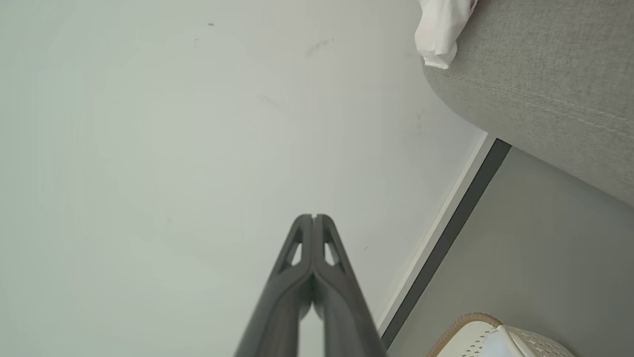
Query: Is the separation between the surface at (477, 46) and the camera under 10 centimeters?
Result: no
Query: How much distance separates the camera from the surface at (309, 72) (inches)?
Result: 21.2 inches
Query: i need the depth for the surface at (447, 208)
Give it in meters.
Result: 0.675 meters
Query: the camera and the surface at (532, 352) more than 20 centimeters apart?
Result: yes
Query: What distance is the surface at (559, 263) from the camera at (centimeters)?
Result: 48.5 centimeters
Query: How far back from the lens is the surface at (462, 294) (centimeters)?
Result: 66.0 centimeters
